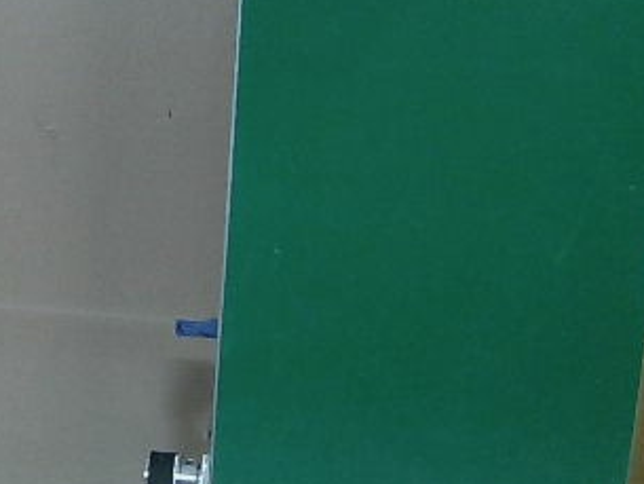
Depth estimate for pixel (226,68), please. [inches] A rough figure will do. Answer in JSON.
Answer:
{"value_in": 16}
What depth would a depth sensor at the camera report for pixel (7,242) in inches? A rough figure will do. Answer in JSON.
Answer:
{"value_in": 16}
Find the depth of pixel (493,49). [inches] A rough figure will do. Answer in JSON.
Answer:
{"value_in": 13}
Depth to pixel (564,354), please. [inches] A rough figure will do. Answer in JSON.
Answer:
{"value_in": 14}
